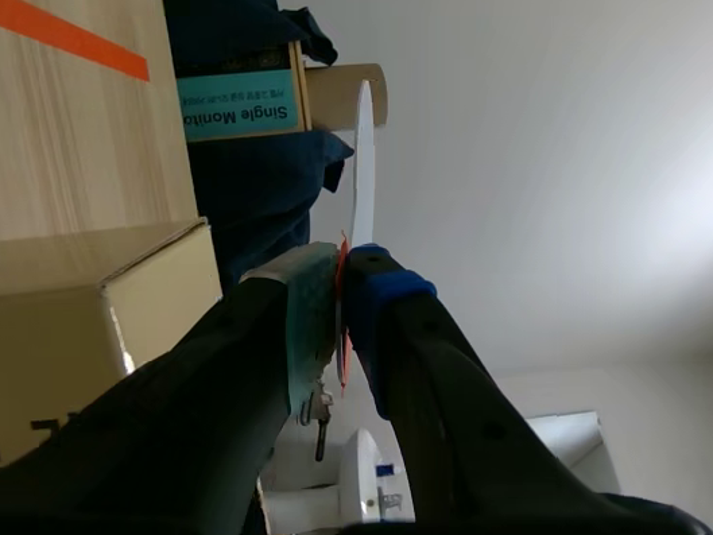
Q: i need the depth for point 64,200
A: Approximately 13.0 in
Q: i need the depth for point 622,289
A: Approximately 69.4 in
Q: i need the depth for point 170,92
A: Approximately 19.8 in
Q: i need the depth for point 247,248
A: Approximately 25.2 in
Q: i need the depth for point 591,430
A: Approximately 91.5 in
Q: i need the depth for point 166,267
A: Approximately 7.8 in
